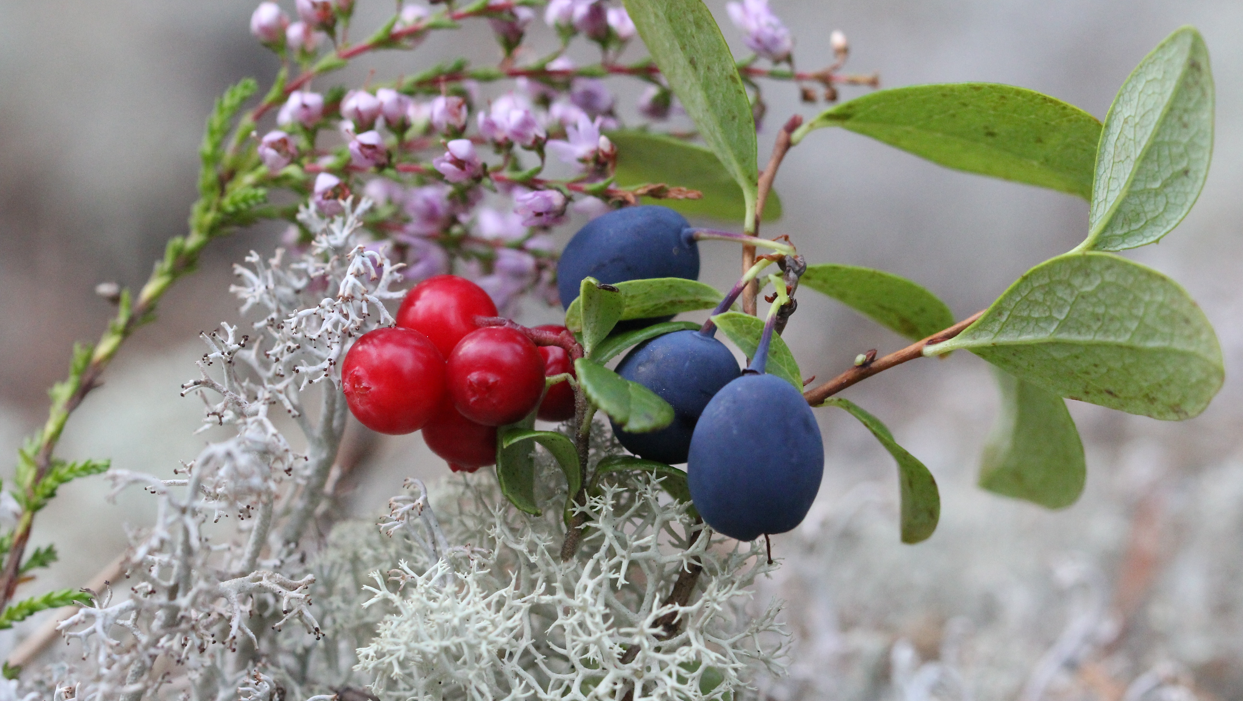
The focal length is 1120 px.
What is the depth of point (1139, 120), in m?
0.072
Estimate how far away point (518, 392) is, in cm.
7.4
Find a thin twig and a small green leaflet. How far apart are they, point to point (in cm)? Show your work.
Thin twig: pixel (884, 363), depth ≈ 7.9 cm
Small green leaflet: pixel (980, 131), depth ≈ 8.8 cm
Gap across the image ≈ 2.0 cm
Depth gap = 8.8 − 7.9 = 0.9 cm
Total distance = √(gap across the image² + depth gap²) = √(2.0² + 0.9²) = 2.2 cm
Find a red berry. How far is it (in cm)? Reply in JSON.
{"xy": [393, 379], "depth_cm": 7.3}
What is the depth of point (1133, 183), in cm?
7.3
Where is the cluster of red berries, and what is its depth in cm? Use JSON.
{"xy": [453, 374], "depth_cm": 7.5}
